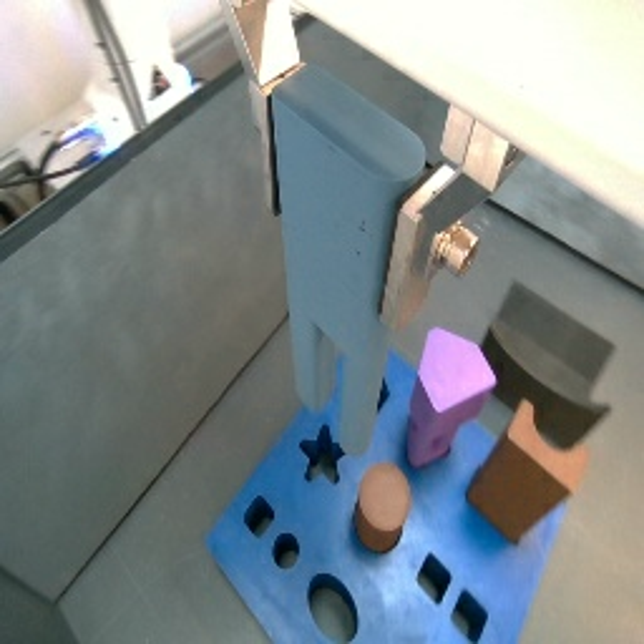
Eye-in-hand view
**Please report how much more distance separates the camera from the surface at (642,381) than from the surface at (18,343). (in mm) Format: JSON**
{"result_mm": 110}

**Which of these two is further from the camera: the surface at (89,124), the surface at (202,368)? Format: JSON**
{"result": "surface at (89,124)"}

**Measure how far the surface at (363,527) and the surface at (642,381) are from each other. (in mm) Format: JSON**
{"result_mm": 380}

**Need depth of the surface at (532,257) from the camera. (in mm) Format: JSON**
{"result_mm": 547}

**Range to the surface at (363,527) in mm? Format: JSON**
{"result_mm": 312}

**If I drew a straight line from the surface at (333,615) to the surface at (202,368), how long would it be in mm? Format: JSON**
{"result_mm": 231}

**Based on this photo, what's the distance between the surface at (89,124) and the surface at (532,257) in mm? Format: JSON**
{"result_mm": 682}

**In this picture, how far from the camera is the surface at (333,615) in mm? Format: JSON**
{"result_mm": 353}

